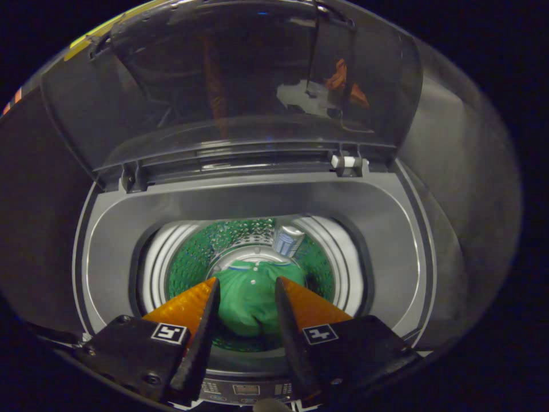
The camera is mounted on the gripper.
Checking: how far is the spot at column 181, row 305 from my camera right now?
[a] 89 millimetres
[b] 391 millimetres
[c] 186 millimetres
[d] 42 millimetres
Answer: [a]
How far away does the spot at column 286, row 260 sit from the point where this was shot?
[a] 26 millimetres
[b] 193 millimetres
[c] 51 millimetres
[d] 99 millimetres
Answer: [b]
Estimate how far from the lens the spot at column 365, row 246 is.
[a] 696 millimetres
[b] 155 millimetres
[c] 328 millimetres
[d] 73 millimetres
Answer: [b]
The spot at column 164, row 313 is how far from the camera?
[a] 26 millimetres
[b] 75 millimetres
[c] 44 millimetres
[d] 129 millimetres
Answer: [b]
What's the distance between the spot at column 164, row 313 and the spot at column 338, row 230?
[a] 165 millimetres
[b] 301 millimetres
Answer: [a]
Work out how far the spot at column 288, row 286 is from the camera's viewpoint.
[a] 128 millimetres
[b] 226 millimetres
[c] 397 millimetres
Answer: [a]
